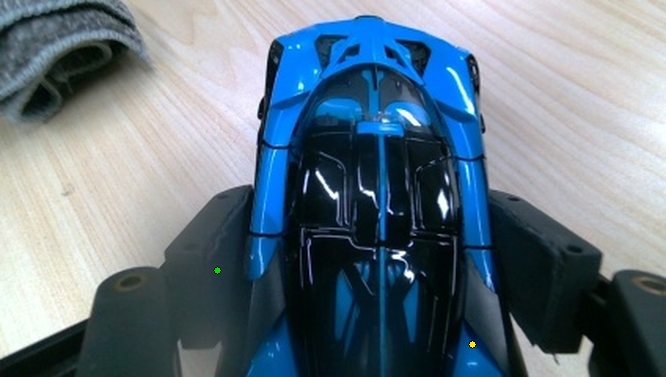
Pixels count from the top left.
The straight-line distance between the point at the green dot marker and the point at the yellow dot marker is 0.054m.
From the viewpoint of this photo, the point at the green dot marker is 0.068m away.
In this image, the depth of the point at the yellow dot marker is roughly 0.070m.
